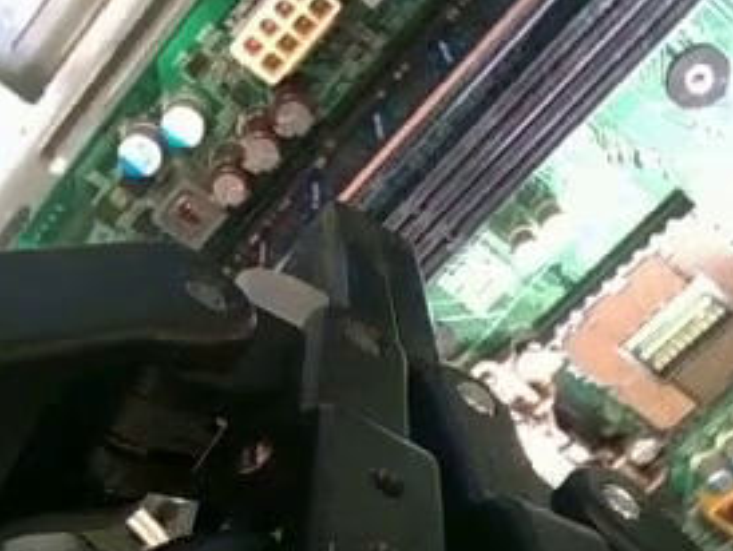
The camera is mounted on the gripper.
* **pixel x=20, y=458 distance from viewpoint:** 9.7 cm.
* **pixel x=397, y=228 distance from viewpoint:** 20.6 cm.
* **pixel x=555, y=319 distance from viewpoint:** 22.3 cm.
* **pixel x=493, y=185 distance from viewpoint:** 20.3 cm.
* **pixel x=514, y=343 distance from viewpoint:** 22.5 cm.
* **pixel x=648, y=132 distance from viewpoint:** 20.5 cm.
